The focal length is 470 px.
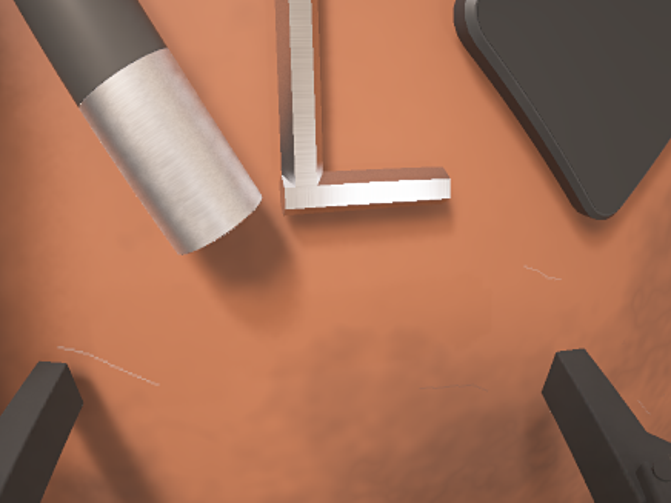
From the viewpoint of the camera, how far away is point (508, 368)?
0.404 ft

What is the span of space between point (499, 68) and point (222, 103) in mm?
56

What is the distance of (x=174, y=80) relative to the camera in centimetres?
6.8

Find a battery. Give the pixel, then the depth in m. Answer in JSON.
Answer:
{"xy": [122, 76], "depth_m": 0.063}

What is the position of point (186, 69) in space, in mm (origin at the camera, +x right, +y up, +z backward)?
(-27, 34, -81)

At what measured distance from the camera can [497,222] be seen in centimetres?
10.8

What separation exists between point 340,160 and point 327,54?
0.021 meters

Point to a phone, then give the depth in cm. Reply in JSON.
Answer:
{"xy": [613, 22], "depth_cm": 9.2}

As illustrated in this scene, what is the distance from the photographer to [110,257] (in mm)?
88

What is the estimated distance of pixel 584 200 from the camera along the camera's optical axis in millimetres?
104

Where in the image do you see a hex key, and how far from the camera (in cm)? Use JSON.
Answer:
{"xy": [303, 82], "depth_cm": 8.1}

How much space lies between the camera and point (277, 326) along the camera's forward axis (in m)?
0.102

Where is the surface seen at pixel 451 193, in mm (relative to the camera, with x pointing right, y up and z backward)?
(26, 13, -103)

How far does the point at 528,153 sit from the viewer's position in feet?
0.344

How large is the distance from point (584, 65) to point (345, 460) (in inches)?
4.52

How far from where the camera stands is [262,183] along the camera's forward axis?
3.60 inches
